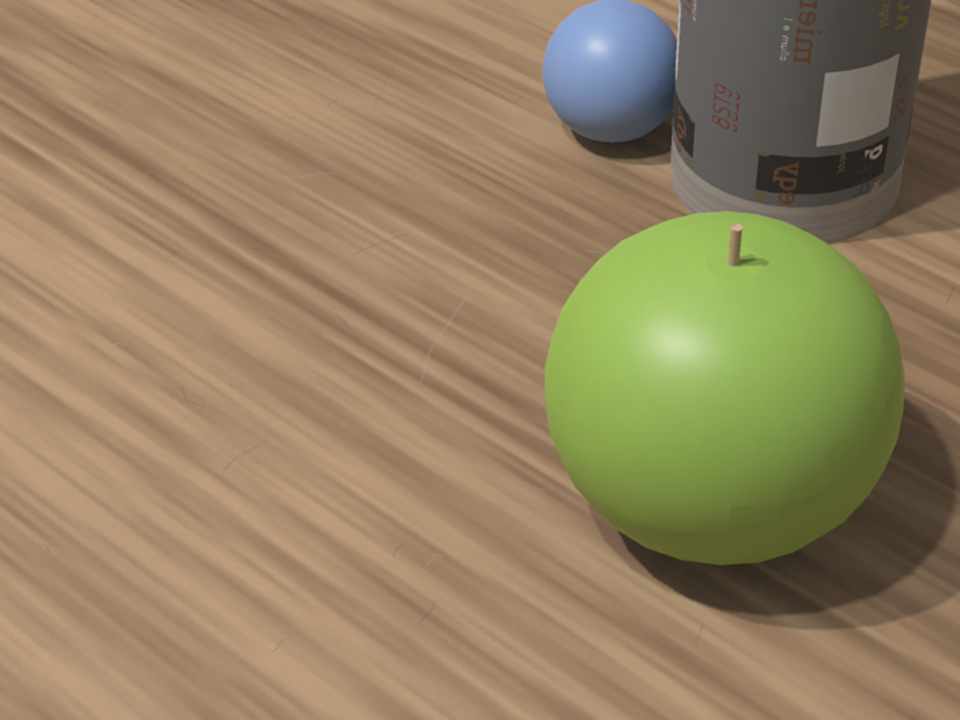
Looking at this photo, what's the depth of the ball seen at (611, 70)? (Unit: m) Tell me briefly. Answer: Approximately 0.528 m.
Looking at this photo, what's the depth of the spot at pixel (693, 681)? (Unit: m) Tell me briefly. Answer: Approximately 0.413 m.
Looking at this photo, what's the depth of the spot at pixel (693, 154)? (Unit: m) Tell me briefly. Answer: Approximately 0.519 m.
Looking at this photo, what's the depth of the spot at pixel (350, 176)? (Unit: m) Tell me briefly. Answer: Approximately 0.550 m.
